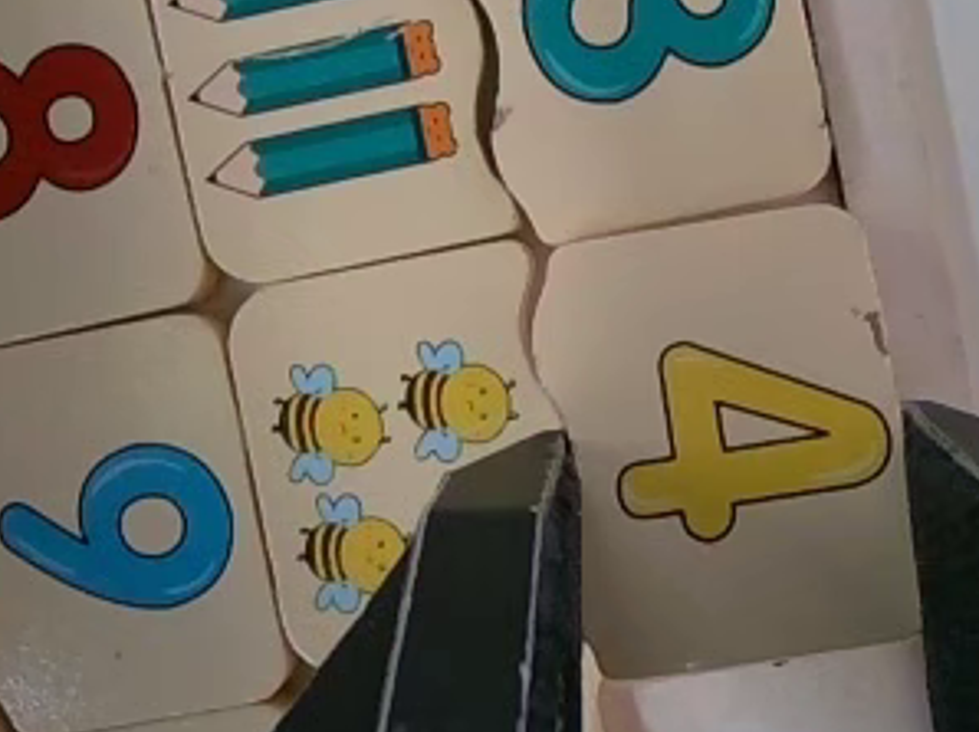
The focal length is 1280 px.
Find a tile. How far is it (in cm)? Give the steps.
Pixel: (320, 27)
Edge pixels: (173, 94), (478, 29)
Size in pixels = √((478 − 173)² + (94 − 29)²) = 312 px
Actual size ≈ 2.7 cm
Distance = focal length × actual size ÷ size in pixels = 1280 × 2.7 ÷ 312 = 11.1 cm
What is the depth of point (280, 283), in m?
0.112
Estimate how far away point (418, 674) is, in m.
0.070
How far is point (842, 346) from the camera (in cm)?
9.9
